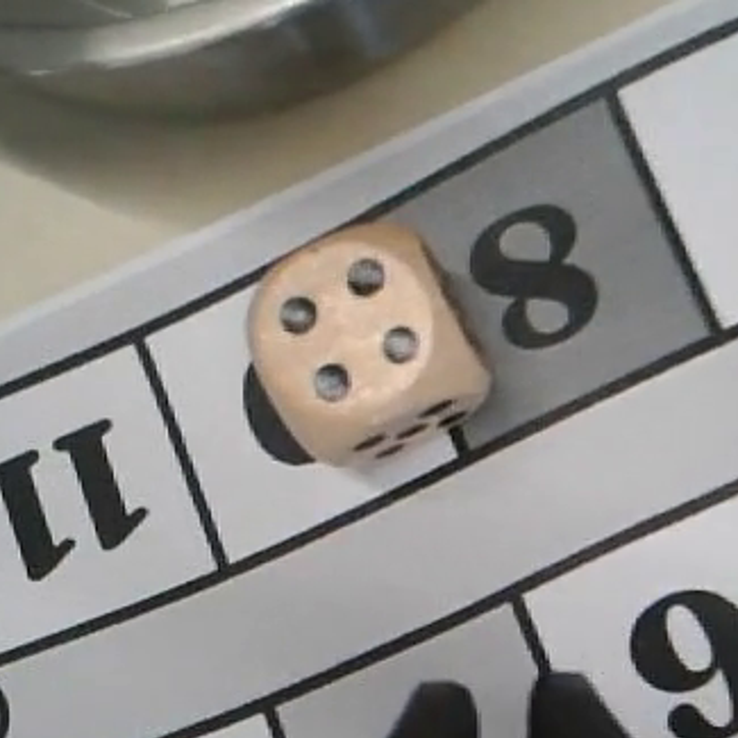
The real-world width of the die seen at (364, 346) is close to 0.030 m.
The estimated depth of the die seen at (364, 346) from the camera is 0.162 m.
